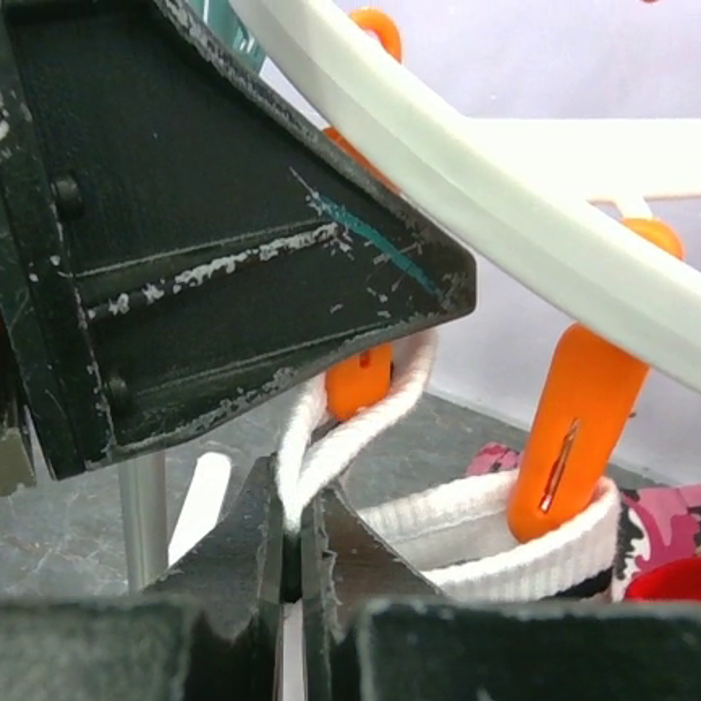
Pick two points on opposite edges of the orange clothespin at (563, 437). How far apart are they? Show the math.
Physical size ≈ 1.5 cm
Edge pixels: (533, 425), (610, 457)
Size in the image = √((610 − 533)² + (457 − 425)²) = 83 px
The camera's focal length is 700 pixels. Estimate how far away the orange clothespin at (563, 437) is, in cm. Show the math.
Distance from the camera = focal length × physical size ÷ size in the image = 700 × 1.5 ÷ 83 = 12.7 cm
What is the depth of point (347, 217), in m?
0.120
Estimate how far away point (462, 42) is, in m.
0.559
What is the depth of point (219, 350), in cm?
11.8
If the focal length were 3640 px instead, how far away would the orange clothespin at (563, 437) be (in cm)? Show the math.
Distance from the camera = focal length × physical size ÷ size in the image = 3640 × 1.5 ÷ 83 = 65.8 cm
